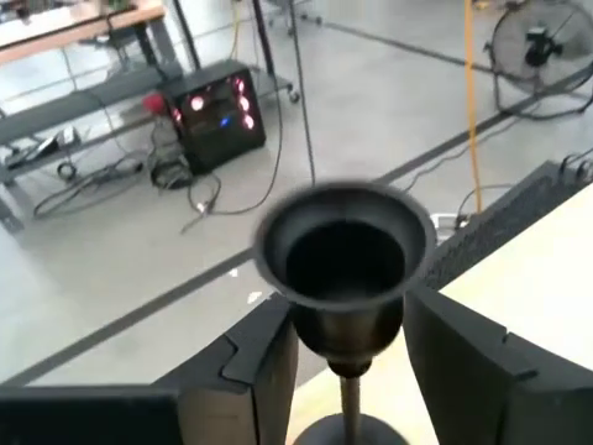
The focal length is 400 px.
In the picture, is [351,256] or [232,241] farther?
[232,241]

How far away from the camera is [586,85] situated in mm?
2315

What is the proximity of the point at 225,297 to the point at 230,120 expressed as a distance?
1107 mm

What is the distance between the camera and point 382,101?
2606 millimetres

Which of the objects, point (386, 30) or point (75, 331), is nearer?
point (75, 331)

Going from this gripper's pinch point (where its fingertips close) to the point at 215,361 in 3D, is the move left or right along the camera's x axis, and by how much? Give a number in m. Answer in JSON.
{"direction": "left", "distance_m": 0.027}

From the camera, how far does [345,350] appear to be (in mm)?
94

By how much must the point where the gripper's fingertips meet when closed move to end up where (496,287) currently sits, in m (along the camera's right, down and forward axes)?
(0.116, 0.022, 0.146)

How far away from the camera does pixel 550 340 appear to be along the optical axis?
222mm

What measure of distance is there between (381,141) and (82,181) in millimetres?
1789

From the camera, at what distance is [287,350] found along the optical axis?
3.28 inches

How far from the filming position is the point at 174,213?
205.2 cm

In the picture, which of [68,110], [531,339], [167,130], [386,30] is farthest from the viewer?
[386,30]

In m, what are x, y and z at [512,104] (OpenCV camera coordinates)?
(1.281, -0.701, 2.327)

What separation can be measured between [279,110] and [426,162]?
112.4 cm

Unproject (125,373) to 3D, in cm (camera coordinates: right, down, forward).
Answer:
(-59.1, 52.3, 138.7)

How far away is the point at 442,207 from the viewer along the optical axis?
1750mm

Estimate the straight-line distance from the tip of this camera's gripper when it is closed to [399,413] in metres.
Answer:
0.129

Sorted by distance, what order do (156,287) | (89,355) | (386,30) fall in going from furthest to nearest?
(386,30) > (156,287) > (89,355)

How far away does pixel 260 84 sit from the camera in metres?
2.568

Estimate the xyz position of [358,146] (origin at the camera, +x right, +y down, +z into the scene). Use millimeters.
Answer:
(351, -425, 2240)

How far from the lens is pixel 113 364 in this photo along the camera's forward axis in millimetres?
1427

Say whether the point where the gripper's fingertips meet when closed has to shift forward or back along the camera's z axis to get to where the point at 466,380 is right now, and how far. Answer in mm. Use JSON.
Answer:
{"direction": "back", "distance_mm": 39}

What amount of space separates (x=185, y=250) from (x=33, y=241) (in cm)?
89.0

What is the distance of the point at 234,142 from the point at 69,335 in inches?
50.56

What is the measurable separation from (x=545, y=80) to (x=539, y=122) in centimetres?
25.5

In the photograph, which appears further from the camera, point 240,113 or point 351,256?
point 240,113
